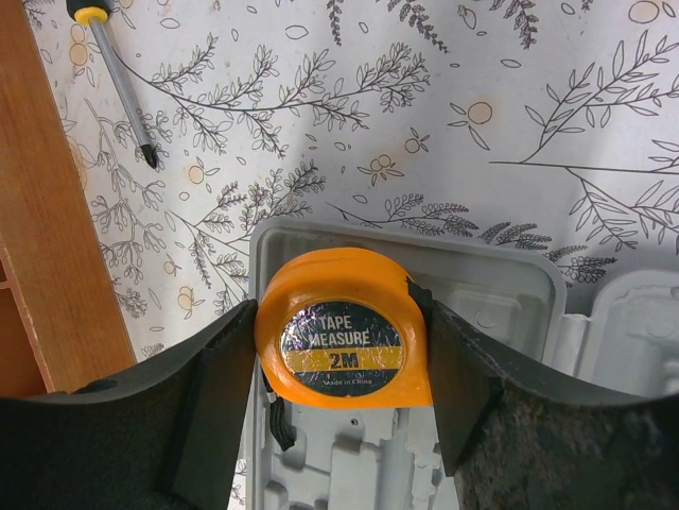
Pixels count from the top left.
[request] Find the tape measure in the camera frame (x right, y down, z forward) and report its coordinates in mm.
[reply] [-1, 23, 131]
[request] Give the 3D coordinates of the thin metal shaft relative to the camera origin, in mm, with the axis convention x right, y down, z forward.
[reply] [-110, -84, 207]
